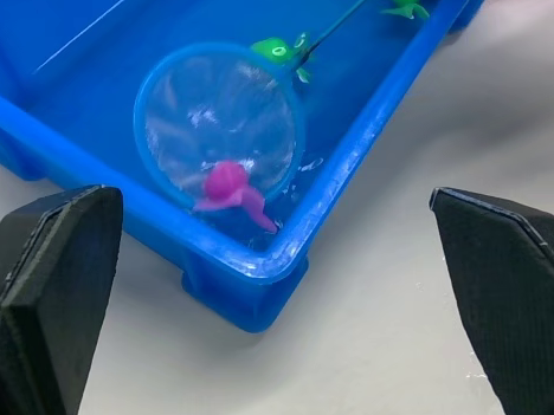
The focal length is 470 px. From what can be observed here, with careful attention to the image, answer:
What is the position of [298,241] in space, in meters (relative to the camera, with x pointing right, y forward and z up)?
(0.007, 0.162, -0.012)

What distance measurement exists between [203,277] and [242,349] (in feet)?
0.136

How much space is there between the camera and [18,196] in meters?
0.240

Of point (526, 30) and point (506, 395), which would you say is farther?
point (526, 30)

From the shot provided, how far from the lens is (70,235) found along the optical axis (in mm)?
67

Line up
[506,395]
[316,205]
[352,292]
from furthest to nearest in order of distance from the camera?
[352,292], [316,205], [506,395]

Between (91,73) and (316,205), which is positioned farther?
(91,73)

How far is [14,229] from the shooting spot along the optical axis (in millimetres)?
66

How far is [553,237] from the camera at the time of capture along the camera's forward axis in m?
0.071

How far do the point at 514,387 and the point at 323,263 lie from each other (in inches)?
6.34

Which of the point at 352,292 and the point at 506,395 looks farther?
the point at 352,292

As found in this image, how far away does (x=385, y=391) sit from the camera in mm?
208

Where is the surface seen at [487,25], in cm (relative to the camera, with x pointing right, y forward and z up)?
(14.4, 33.1, 12.5)

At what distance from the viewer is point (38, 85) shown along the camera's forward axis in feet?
0.851

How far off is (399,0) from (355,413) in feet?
0.813

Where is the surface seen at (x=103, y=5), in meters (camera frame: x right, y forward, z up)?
(-0.103, 0.274, 0.120)

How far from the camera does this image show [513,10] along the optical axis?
340 millimetres

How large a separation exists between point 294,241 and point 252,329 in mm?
68

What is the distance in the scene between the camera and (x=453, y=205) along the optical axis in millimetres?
93

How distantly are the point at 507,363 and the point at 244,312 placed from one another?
147 mm

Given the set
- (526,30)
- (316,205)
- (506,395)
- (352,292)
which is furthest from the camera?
(526,30)

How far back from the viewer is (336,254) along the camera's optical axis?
0.775 feet
